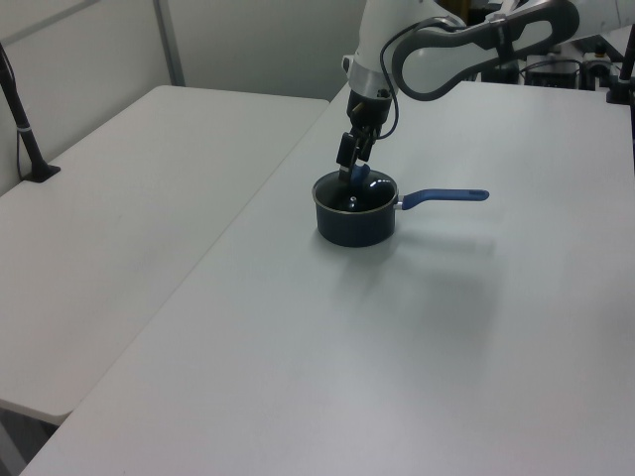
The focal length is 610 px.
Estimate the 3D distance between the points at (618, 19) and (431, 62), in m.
0.256
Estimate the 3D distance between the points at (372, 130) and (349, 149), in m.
0.079
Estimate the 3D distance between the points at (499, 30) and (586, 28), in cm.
12.0
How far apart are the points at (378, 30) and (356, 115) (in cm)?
15.6
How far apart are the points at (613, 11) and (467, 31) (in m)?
0.191
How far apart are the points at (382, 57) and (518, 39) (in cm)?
22.4
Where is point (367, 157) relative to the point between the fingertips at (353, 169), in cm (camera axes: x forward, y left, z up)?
2.3, -2.8, 2.6
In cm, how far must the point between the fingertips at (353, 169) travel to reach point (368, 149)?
5.1
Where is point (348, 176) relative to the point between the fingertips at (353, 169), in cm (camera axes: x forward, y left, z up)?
-4.8, 1.2, -1.8
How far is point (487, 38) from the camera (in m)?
0.838
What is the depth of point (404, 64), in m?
0.880
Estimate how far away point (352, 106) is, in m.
1.049
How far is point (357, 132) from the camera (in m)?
1.067
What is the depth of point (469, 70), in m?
0.867
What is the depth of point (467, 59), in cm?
85.7
